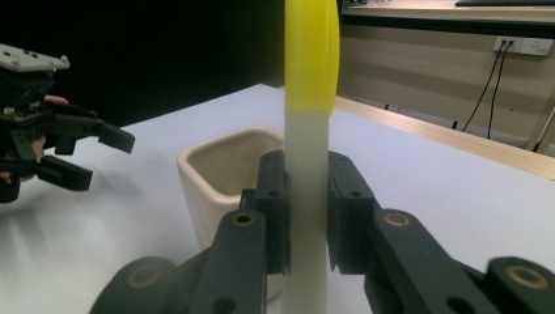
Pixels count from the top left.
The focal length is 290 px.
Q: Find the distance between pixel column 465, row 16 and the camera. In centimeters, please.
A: 101.5 cm
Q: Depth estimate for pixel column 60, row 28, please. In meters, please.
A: 0.577 m
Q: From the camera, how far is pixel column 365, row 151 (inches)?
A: 15.5 in
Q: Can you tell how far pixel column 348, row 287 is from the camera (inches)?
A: 8.8 in
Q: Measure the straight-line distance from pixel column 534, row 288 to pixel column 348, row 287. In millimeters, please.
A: 191 mm
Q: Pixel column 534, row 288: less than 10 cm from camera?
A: yes
